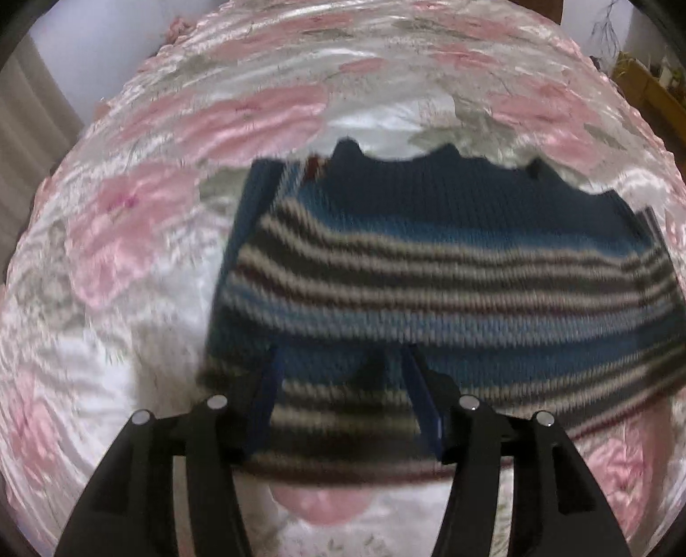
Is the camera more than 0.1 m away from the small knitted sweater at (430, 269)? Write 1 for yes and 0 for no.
1

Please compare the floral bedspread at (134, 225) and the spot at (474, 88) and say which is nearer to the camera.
The floral bedspread at (134, 225) is closer to the camera.

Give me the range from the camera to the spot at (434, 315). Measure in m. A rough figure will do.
Its depth is about 0.16 m.

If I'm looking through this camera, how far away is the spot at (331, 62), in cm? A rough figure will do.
35 cm, roughly.

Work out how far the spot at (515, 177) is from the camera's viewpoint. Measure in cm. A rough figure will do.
24 cm or so.

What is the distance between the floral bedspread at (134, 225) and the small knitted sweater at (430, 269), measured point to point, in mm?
Roughly 281 mm.

